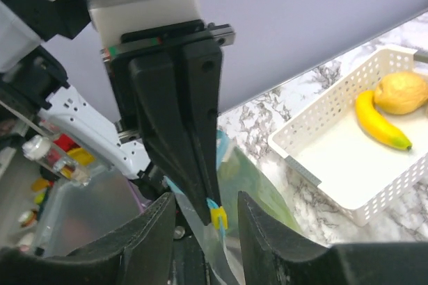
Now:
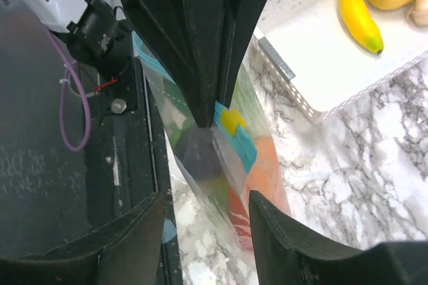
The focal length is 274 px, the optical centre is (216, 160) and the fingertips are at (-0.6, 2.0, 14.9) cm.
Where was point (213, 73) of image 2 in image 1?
[194, 174]
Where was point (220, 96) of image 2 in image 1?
[208, 192]
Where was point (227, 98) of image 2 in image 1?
[215, 193]
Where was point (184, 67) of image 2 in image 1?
[179, 176]
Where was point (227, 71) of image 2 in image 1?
[208, 170]
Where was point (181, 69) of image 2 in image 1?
[178, 177]
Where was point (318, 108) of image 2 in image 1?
[350, 207]
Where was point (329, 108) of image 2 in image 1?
[363, 204]
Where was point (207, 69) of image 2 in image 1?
[187, 172]
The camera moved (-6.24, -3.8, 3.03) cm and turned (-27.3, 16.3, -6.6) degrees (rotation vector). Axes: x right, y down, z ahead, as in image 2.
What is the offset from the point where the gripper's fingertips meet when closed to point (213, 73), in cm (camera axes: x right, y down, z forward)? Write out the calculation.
Match in image 1: (194, 174)
Lens distortion: small
With the camera's turn undone = (194, 174) rotated by (27.3, -16.3, 6.6) degrees = (110, 23)
Shift in x = 110 - 213 = -103 px
Pixels from centre = 110 - 216 = -106 px
Depth = (focal length · move right - pixels from centre · move ahead) / shift = (274 · (-6.24) - (-106) · 3.03) / (-103) = (-1709.76 - (-321.18)) / (-103) = -1388.58 / (-103) = 13.5 cm
Right of the camera = (x - centre x) · depth / focal length = (213 - 216) · 13.5 / 274 = -0.1 cm
Down from the camera = (y - centre y) · depth / focal length = (73 - 160) · 13.5 / 274 = -4.3 cm
Offset = (right, down, depth) - fingertips = (-0.1, -4.3, 13.5) - (-0.6, 2.0, 14.9) = (0.5, -6.3, -1.4) cm
Between the fingers? no
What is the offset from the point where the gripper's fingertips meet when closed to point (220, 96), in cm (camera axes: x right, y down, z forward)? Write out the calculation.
Match in image 1: (208, 192)
Lens distortion: small
With the camera's turn undone = (208, 192) rotated by (27.3, -16.3, 6.6) degrees = (127, 48)
Shift in x = 127 - 220 = -93 px
Pixels from centre = 127 - 216 = -89 px
Depth = (focal length · move right - pixels from centre · move ahead) / shift = (274 · (-6.24) - (-89) · 3.03) / (-93) = (-1709.76 - (-269.67)) / (-93) = -1440.09 / (-93) = 15.5 cm
Right of the camera = (x - centre x) · depth / focal length = (220 - 216) · 15.5 / 274 = 0.2 cm
Down from the camera = (y - centre y) · depth / focal length = (96 - 160) · 15.5 / 274 = -3.6 cm
Offset = (right, down, depth) - fingertips = (0.2, -3.6, 15.5) - (-0.6, 2.0, 14.9) = (0.8, -5.6, 0.6) cm
Between the fingers? no
